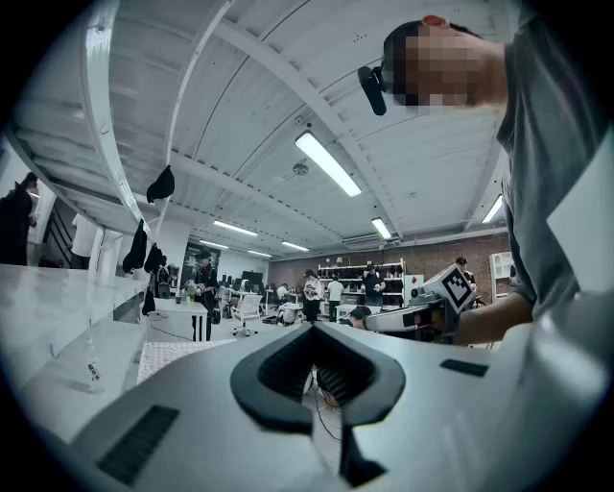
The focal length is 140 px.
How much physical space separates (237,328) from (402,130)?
4.24 meters

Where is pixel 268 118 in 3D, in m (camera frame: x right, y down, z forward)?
(-0.456, -1.437, 1.272)

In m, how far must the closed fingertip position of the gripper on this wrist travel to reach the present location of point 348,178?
1.90

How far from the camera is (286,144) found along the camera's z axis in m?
1.62

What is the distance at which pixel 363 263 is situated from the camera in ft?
14.68

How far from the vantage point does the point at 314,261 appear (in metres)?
4.89

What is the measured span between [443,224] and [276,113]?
14.149 feet

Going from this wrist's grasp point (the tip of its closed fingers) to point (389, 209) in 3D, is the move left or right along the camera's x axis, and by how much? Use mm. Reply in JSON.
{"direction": "right", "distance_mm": 1560}

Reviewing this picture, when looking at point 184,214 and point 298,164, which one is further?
point 184,214

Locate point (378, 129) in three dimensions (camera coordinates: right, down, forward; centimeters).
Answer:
(79.2, -135.0, 129.0)

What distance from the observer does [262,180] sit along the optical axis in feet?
7.56

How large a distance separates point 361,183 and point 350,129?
38.51 inches

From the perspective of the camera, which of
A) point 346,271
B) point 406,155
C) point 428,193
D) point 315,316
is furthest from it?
point 346,271

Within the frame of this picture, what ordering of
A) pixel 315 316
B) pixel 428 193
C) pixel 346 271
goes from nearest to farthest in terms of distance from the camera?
pixel 428 193, pixel 315 316, pixel 346 271

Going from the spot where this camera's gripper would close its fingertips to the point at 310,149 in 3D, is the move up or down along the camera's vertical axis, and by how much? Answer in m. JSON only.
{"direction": "up", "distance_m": 1.058}

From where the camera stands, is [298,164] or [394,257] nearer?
[298,164]

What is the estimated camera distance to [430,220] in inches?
116.78

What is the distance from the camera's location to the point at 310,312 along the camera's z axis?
10.145 feet

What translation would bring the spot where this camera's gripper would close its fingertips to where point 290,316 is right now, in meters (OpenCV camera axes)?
(-0.487, 1.713, 3.361)

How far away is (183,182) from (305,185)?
2.43 meters

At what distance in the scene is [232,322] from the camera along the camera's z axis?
122.75 inches

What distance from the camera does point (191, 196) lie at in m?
2.67

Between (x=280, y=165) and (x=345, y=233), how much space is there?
9.540 feet

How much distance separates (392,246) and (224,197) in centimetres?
462.0

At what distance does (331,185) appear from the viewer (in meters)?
2.35

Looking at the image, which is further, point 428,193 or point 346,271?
point 346,271

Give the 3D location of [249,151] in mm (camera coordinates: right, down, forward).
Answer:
(-823, -1339, 1723)
